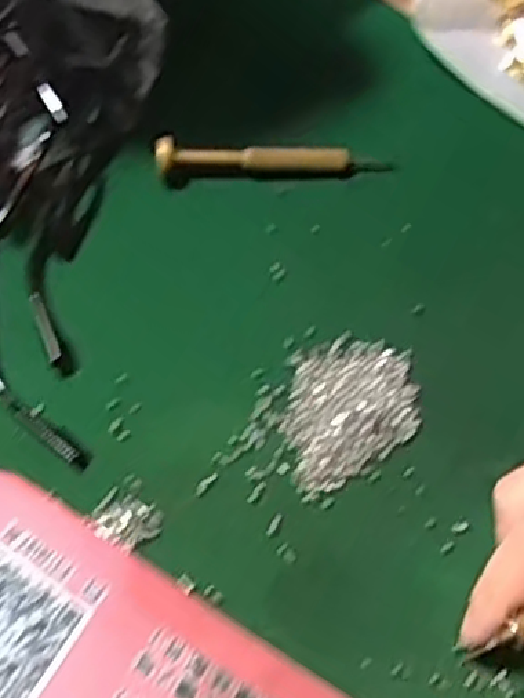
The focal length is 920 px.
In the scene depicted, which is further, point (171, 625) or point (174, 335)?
point (174, 335)

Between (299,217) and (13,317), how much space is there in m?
0.114

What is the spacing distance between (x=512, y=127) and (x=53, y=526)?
240 mm

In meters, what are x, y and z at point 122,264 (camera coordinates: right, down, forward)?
(-0.052, -0.031, 0.338)

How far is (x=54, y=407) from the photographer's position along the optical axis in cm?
31.3

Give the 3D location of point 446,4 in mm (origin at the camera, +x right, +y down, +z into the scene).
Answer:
(79, -147, 383)

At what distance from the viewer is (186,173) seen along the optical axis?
350 millimetres

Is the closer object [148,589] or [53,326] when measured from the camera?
[148,589]

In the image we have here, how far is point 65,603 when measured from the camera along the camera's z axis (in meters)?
0.284

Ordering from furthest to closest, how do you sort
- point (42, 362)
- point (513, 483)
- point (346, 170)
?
point (346, 170) → point (42, 362) → point (513, 483)

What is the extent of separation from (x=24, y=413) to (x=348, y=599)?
122mm

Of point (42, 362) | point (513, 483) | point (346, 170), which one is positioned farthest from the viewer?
point (346, 170)

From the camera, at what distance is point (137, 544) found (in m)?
0.297

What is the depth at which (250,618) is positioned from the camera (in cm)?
29.3

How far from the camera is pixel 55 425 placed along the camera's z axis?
1.019ft

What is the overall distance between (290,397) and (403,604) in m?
0.076

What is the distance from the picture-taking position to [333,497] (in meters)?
0.309

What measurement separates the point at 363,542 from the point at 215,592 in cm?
5.0

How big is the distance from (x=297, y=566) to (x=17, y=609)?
87 millimetres

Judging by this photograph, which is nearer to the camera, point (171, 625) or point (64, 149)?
point (171, 625)

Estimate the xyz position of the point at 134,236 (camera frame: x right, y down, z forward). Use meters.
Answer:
(-0.048, -0.042, 0.342)

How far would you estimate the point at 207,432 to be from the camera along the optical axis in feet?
1.032

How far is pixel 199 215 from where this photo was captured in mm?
348
